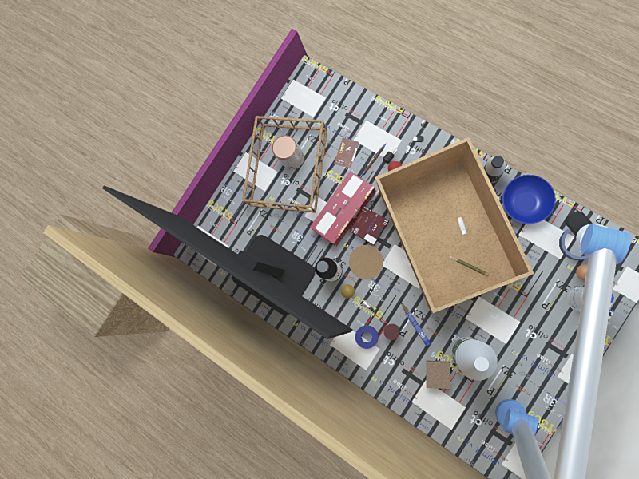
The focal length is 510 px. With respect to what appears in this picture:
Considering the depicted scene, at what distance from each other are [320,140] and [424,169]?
31.1 cm

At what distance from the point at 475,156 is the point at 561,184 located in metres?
1.16

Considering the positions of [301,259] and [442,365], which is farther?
[301,259]

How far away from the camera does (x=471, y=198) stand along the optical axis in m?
1.44

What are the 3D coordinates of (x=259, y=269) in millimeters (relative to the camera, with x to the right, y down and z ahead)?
(-152, 77, 1293)

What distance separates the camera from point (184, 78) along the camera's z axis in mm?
2667

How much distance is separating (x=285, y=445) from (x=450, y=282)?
1311 mm

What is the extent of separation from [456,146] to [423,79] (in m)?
1.24

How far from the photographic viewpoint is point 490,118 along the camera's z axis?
2.34 m

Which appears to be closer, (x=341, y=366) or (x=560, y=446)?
(x=560, y=446)

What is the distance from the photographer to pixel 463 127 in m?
2.36

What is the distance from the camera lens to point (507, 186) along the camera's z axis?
139.0cm

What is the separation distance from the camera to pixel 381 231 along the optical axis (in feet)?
4.78

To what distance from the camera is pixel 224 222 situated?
1.58 m

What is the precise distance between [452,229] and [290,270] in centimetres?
48.5

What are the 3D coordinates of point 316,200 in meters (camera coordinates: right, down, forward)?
(-0.008, -0.116, 1.522)

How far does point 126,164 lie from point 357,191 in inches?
65.63

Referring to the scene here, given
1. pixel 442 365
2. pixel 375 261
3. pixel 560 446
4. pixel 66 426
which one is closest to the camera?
pixel 560 446

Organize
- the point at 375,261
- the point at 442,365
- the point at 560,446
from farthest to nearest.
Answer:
the point at 375,261 > the point at 442,365 > the point at 560,446

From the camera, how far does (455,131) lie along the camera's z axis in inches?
92.93

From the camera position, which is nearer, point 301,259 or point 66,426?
point 301,259

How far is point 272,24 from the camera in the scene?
261.5cm

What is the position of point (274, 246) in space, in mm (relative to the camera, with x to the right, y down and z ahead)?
(-136, 20, 1526)
